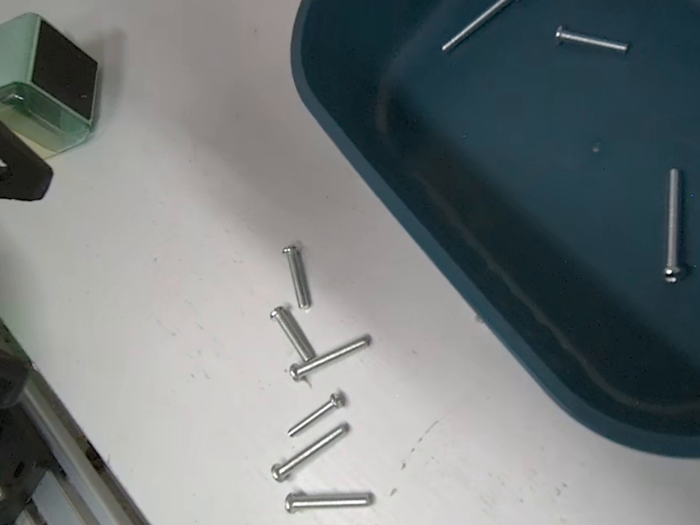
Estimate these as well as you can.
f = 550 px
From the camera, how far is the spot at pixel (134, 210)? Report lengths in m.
0.373
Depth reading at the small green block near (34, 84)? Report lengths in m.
0.375
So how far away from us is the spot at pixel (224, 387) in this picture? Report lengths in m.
0.302
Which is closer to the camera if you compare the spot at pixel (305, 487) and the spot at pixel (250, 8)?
spot at pixel (305, 487)
